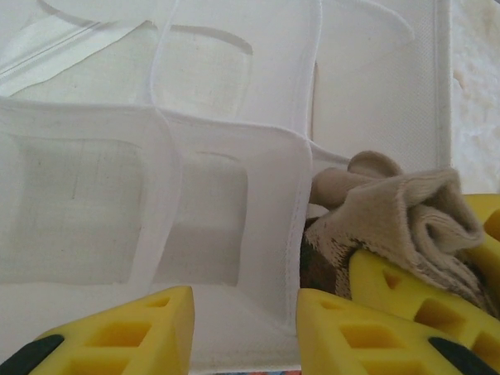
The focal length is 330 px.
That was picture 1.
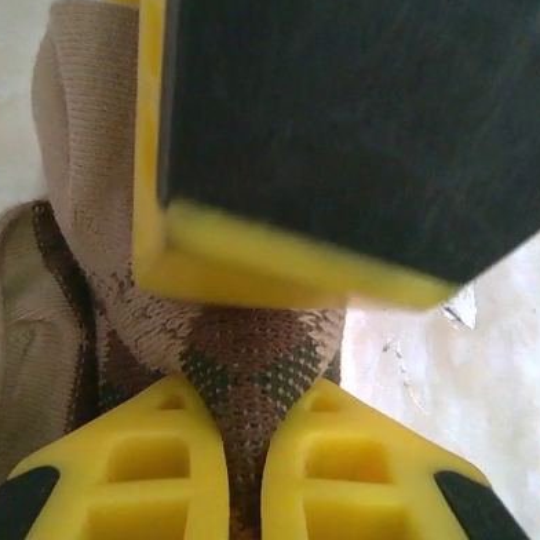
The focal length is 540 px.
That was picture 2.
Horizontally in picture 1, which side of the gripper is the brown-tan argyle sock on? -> Right.
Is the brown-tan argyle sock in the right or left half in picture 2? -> Left.
